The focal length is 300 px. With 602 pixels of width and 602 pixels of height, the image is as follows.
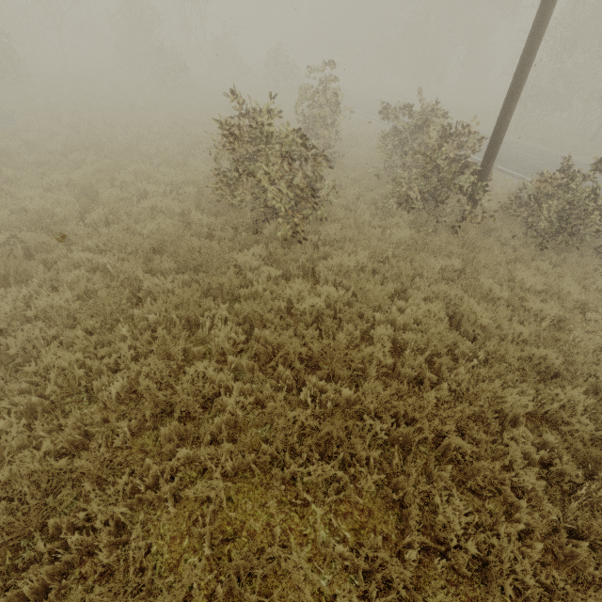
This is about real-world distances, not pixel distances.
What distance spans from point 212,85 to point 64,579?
95.1 feet

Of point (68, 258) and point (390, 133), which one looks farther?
point (390, 133)

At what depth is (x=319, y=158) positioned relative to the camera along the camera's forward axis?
20.5 ft

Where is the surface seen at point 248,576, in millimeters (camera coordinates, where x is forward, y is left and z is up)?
(2846, 494, -2601)

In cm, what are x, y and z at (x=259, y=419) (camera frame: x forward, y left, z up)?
(384, 53, -152)

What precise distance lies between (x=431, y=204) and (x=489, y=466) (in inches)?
291

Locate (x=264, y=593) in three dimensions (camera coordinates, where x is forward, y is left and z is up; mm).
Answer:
(2771, 333, -2689)

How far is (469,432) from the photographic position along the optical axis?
3887 millimetres

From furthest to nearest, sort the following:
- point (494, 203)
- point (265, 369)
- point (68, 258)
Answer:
point (494, 203)
point (68, 258)
point (265, 369)

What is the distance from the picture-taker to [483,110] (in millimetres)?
27828

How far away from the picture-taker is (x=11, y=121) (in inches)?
512

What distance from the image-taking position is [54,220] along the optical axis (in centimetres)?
617

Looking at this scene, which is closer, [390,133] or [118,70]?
[390,133]

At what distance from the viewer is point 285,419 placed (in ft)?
11.6

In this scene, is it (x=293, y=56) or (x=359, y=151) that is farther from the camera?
(x=293, y=56)

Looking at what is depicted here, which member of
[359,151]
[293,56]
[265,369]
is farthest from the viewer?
[293,56]

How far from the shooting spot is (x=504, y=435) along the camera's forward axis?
382cm

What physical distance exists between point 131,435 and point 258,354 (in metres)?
1.91

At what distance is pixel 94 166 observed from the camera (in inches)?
350

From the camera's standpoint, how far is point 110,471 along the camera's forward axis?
10.8 ft

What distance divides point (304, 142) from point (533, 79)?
26.1 meters
